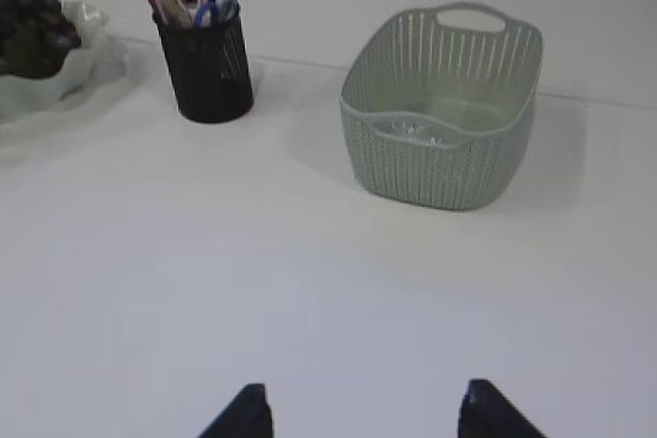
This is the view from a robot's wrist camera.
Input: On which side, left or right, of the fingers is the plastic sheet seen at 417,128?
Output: right
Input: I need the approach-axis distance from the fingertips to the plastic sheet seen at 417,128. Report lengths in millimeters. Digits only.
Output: 360
